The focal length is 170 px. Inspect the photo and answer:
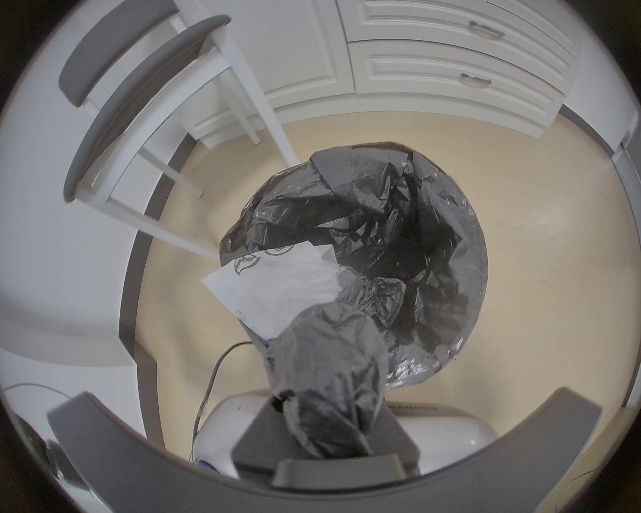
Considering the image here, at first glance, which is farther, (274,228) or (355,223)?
(355,223)

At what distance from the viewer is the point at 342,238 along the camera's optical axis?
249mm

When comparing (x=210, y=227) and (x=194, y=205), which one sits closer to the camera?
(x=210, y=227)

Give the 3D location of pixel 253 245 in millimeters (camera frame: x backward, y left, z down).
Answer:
(-174, 70, -12)

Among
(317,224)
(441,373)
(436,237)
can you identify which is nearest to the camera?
(436,237)

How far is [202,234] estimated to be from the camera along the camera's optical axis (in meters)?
0.558

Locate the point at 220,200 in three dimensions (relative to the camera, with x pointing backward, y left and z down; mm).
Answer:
(-579, 376, -212)

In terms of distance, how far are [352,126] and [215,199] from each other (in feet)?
1.882

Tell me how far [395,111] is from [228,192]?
27.14 inches

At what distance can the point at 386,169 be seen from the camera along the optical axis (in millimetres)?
157

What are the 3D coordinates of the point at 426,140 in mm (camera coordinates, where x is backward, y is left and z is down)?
(-422, -326, -359)

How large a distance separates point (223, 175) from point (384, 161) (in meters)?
0.706

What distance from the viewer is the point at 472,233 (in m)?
0.120

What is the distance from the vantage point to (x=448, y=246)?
0.127m

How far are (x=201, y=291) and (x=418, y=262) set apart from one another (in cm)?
59.7

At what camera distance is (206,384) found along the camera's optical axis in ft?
1.306

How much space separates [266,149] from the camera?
1.945 ft

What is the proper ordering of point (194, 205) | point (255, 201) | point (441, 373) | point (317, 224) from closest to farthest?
point (255, 201), point (317, 224), point (441, 373), point (194, 205)

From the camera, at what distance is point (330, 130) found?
1.744ft

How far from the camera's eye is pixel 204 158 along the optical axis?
73.0 cm

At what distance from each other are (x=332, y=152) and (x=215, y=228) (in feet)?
1.759

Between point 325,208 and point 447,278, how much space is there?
0.491ft

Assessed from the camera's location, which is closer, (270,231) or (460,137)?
(270,231)
